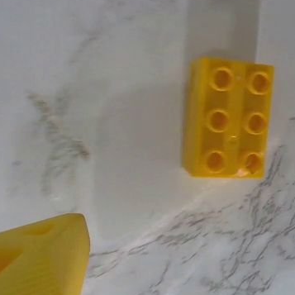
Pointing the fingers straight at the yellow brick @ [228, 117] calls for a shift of 0.012 m right and 0.015 m up.
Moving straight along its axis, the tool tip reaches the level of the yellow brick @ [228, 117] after 0.045 m.
